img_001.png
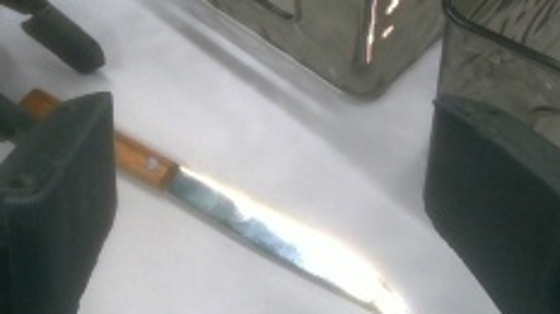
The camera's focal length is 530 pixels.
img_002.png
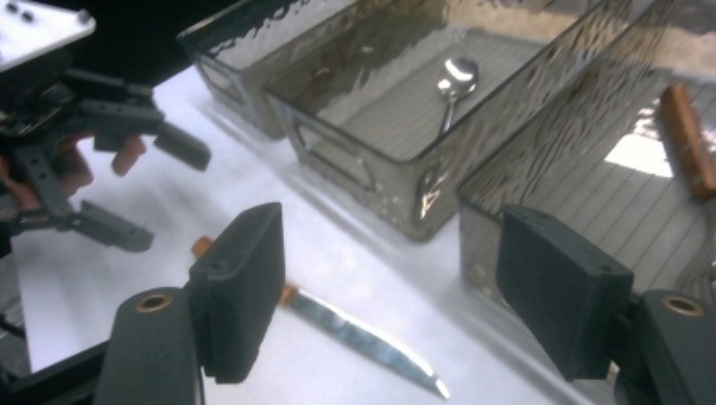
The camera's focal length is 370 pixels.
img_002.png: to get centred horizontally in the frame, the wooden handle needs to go left.
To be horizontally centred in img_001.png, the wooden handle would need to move right.
